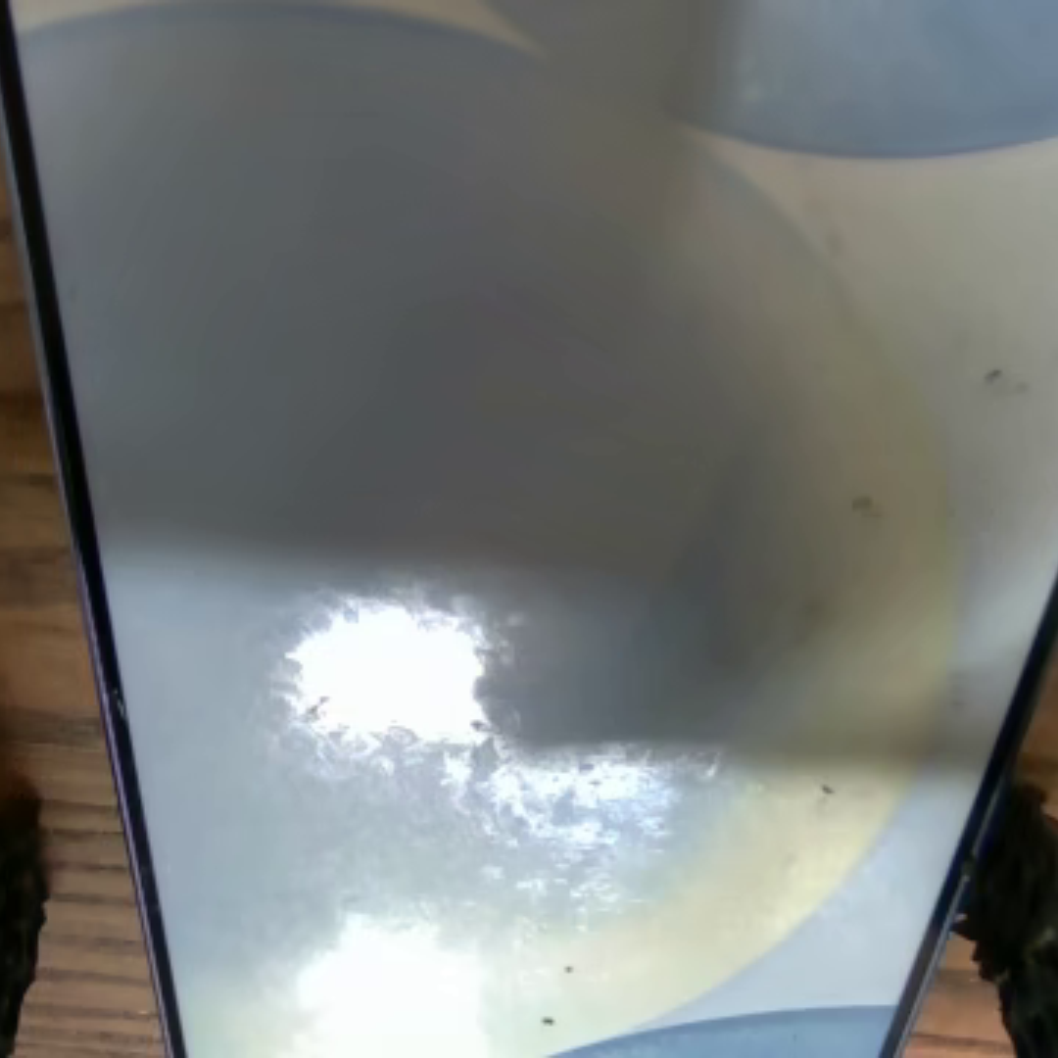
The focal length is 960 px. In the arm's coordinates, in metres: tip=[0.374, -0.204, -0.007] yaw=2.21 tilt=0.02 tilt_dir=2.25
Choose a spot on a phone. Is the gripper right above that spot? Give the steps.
Phone: pixel (609, 321)
Where the gripper would land: (469, 868)
Gap right in the picture ~ 0.010 m
Gap up in the picture ~ 0.056 m
Picture right, in the arm's axes = (cos(yaw), sin(yaw)) = (cos(2.21), sin(2.21)) = (-0.597, 0.803)
Picture up, in the arm's axes = (-sin(yaw), cos(yaw)) = (-0.803, -0.597)
Move = gap right * picture right + gap up * picture up = 0.010 * (-0.597, 0.803) + 0.056 * (-0.803, -0.597) = (-0.051, -0.025) m
Goal = tip + move = (0.374, -0.204) + (-0.051, -0.025) = (0.323, -0.229) m
Distance to move = sqrt((-0.051)**2 + (-0.025)**2) = 0.057 m
Lined up (within 0.02 m)? 0.057 >= 0.02, so no
